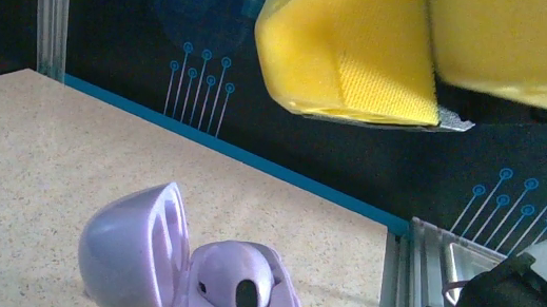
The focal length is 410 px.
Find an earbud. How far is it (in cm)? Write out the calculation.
Location: (236, 280)
Edge pixels: (197, 278), (273, 278)
Size in pixels = 273 - 197 = 76 px
Actual size ≈ 1.3 cm
Distance = focal length × actual size / size in pixels = 410 × 1.3 / 76 = 7.0 cm
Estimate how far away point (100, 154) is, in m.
0.592
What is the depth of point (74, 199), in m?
0.495
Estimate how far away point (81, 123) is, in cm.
65.0
